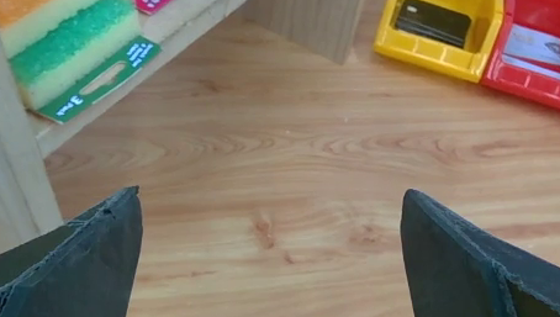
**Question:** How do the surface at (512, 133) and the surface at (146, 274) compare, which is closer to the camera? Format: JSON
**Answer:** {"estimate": "surface at (146, 274)"}

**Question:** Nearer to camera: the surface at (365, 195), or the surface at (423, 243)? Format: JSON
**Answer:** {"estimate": "surface at (423, 243)"}

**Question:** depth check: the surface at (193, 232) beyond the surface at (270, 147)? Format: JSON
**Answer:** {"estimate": false}

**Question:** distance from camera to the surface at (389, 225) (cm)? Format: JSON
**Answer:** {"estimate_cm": 47.1}

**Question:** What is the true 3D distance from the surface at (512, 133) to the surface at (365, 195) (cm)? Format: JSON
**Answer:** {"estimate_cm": 19.1}

